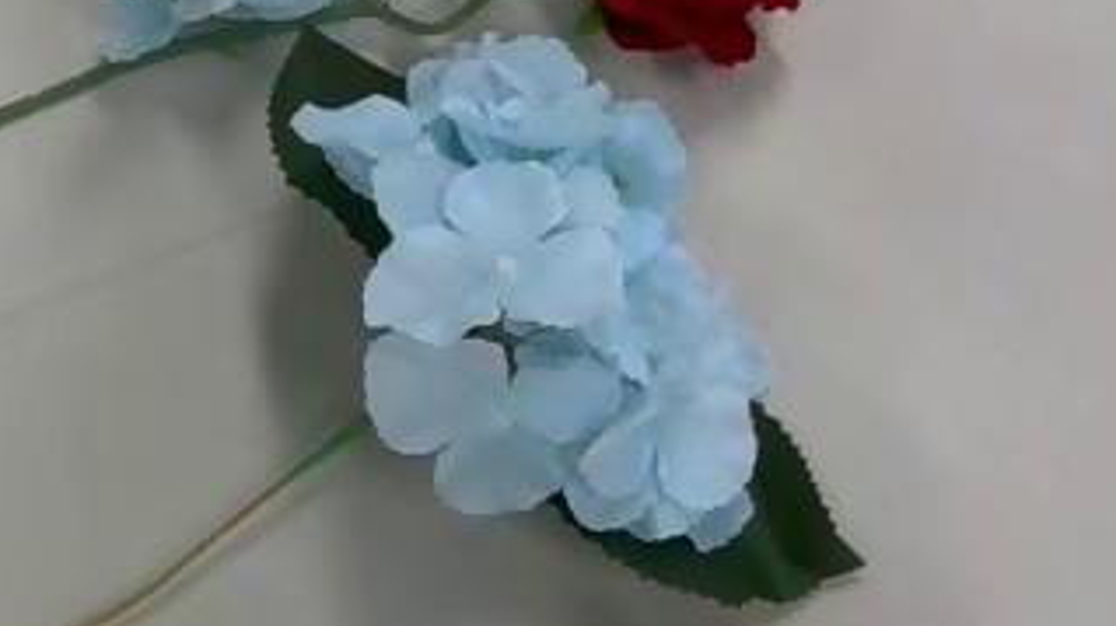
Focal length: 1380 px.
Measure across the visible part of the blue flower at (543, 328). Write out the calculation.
Real span ~ 14.3 cm
Edge pixels: (444, 57), (618, 533)
Span in pixels = sqrt((618 - 444)**2 + (533 - 57)**2) = 507 px
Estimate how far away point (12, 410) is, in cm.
47.0
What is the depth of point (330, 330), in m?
0.46
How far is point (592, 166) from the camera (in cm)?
37.1
